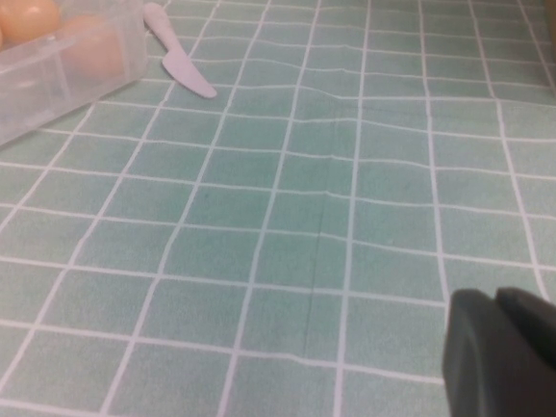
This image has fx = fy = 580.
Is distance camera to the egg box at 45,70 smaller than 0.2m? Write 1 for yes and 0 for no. 0
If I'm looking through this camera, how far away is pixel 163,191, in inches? 13.6
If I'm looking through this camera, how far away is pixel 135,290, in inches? 11.3
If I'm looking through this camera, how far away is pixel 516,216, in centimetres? 32.1
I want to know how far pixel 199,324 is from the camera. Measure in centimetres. 26.9
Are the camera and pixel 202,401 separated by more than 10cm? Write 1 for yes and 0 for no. 1
